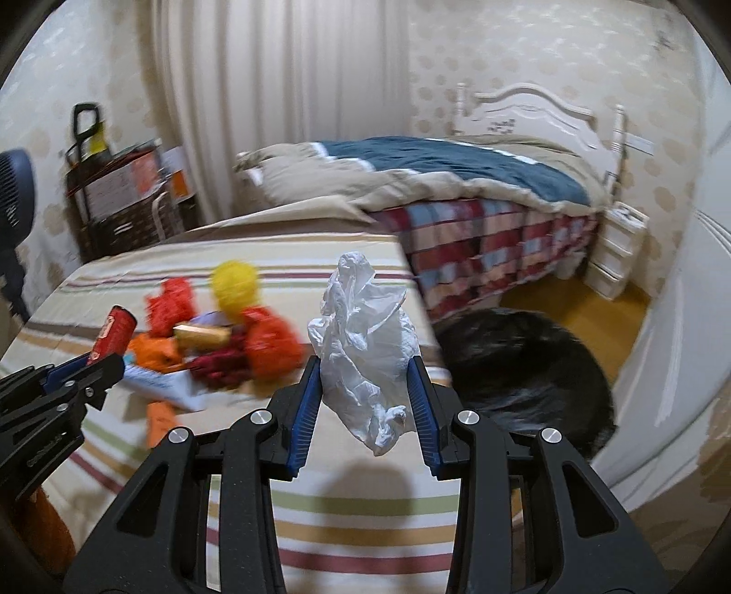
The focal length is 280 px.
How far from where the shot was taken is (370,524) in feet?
0.416

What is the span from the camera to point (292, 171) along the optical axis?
70.5cm

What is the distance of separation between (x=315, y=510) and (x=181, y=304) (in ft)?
0.768

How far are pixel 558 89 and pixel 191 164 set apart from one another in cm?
269.7

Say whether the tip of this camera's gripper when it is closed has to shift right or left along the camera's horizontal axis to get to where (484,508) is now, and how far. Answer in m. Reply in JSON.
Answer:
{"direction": "right", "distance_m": 0.023}

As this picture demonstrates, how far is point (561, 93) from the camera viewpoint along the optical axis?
127.7 centimetres

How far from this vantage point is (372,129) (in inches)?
83.79

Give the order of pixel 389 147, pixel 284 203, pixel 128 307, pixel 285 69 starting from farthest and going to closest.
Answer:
pixel 285 69, pixel 389 147, pixel 284 203, pixel 128 307

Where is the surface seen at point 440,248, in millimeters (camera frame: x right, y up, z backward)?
(188, 118, -690)

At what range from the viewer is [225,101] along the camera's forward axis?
1419 millimetres

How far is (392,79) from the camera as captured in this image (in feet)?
6.332

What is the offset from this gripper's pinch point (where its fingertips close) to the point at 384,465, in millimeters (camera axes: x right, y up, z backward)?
(11, -75, -31)

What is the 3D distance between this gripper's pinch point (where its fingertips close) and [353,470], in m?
0.083

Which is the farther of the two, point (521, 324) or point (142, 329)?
point (521, 324)

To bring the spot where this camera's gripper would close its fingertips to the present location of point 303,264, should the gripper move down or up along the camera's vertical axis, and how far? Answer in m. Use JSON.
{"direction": "up", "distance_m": 0.077}

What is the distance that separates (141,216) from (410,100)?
2357mm

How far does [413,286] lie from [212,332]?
0.734 ft

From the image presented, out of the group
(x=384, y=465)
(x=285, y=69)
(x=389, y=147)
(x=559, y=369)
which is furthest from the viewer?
(x=285, y=69)

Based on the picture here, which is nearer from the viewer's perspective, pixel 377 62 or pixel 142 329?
pixel 142 329

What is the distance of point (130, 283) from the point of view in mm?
350

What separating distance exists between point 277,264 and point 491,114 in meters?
2.446

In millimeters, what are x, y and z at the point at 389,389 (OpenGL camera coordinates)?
(10, -40, -114)

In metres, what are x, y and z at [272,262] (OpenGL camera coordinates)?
(-0.132, 0.046, -0.382)

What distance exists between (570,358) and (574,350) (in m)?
0.014

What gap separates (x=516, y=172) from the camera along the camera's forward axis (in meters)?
0.868

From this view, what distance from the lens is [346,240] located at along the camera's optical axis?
1.410 ft

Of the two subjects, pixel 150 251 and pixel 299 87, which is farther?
pixel 299 87
